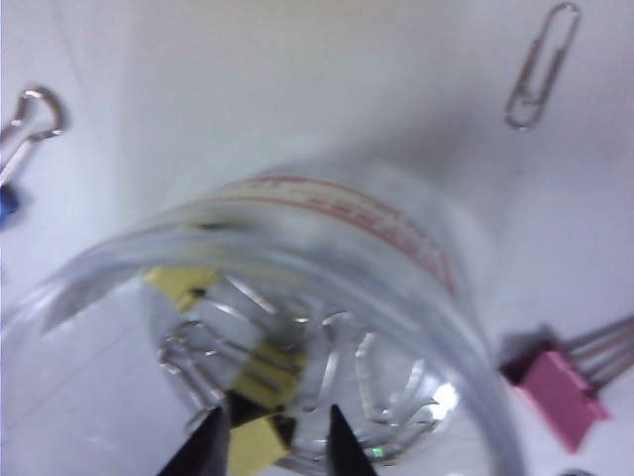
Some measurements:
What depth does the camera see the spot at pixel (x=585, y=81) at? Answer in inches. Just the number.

4

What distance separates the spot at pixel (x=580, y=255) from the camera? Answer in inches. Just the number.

5

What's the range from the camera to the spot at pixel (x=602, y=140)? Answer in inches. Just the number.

4

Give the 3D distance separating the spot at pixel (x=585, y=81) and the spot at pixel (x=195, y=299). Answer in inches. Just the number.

5

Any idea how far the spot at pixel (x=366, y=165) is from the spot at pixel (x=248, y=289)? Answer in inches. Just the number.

2

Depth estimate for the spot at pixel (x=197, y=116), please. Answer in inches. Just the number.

5

